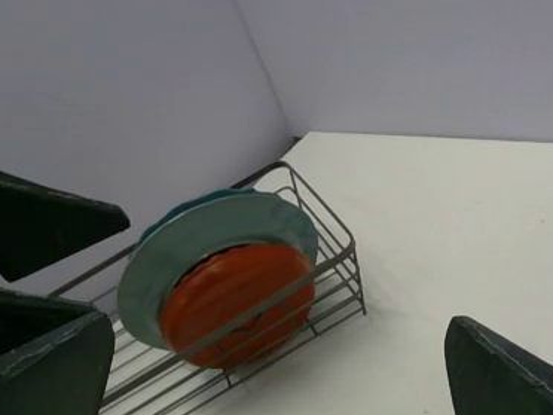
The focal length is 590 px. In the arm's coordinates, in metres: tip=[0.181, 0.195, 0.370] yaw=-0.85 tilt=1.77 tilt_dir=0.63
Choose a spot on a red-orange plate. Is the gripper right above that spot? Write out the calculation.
Red-orange plate: pixel (238, 305)
Going straight down, the gripper lands: below the picture
Offset right in the picture ≈ -0.164 m
Offset up in the picture ≈ 0.313 m
Picture right, in the arm's axes = (cos(yaw), sin(yaw)) = (cos(-0.85), sin(-0.85)) = (0.660, -0.751)
Picture up, in the arm's axes = (-sin(yaw), cos(yaw)) = (0.751, 0.660)
Move = offset right · picture right + offset up · picture up = -0.164 · (0.660, -0.751) + 0.313 · (0.751, 0.660) = (0.127, 0.330) m
Target = tip + move = (0.181, 0.195) + (0.127, 0.330) = (0.308, 0.525) m
Distance to move = √(0.127² + 0.330²) = 0.354 m
Lined up (within 0.02 m)? 0.354 ≥ 0.02, so no
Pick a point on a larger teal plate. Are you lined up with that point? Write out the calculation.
Larger teal plate: pixel (149, 292)
Going straight down, the gripper lands: below the picture
Offset right in the picture ≈ -0.234 m
Offset up in the picture ≈ 0.313 m
Picture right, in the arm's axes = (cos(yaw), sin(yaw)) = (cos(-0.85), sin(-0.85)) = (0.660, -0.751)
Picture up, in the arm's axes = (-sin(yaw), cos(yaw)) = (0.751, 0.660)
Move = offset right · picture right + offset up · picture up = -0.234 · (0.660, -0.751) + 0.313 · (0.751, 0.660) = (0.081, 0.382) m
Target = tip + move = (0.181, 0.195) + (0.081, 0.382) = (0.262, 0.577) m
Distance to move = √(0.081² + 0.382²) = 0.390 m
Lined up (within 0.02 m)? 0.390 ≥ 0.02, so no
